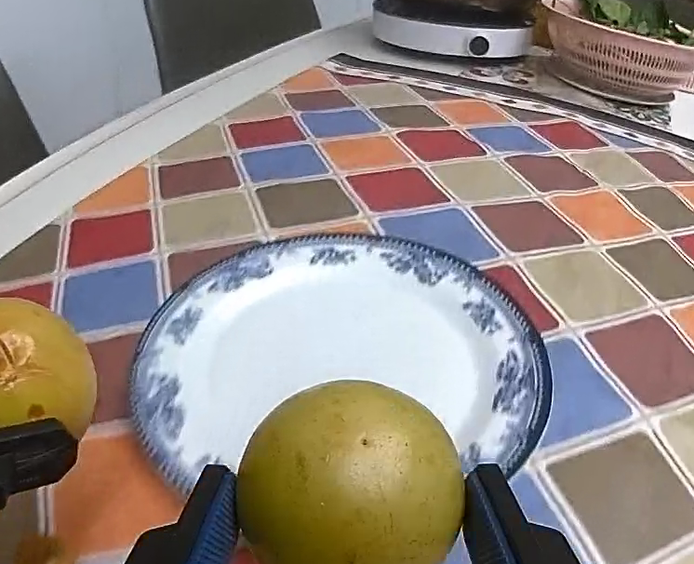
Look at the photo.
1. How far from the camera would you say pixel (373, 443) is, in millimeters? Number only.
104
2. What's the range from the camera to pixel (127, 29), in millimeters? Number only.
1109
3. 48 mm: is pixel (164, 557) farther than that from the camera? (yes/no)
Yes.
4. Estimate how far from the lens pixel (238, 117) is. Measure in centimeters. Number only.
58.7
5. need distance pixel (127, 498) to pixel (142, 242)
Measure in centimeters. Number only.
21.4
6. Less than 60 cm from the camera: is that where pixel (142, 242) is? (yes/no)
Yes.
